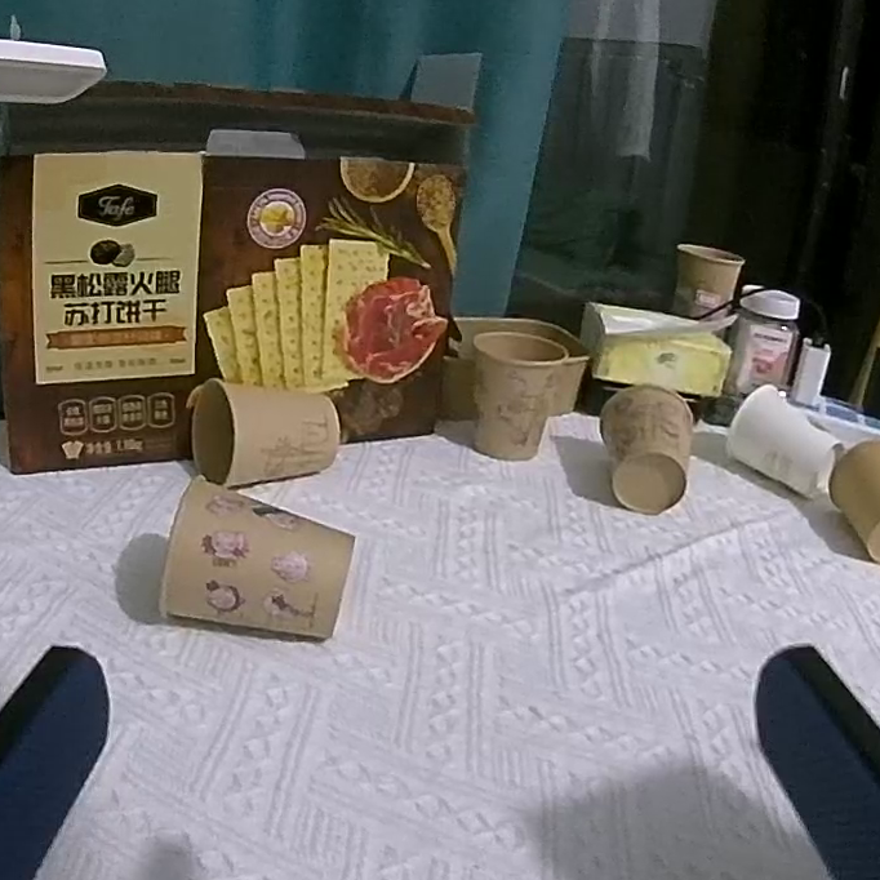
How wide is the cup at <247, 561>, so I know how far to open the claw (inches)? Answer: Around 2.4 in
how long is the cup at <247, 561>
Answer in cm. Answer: Around 8.5 cm
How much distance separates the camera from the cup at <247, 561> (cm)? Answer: Around 35.3 cm
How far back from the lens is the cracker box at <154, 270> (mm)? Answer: Around 482 mm
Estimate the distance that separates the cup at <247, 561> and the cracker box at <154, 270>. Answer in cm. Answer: Around 22.7 cm
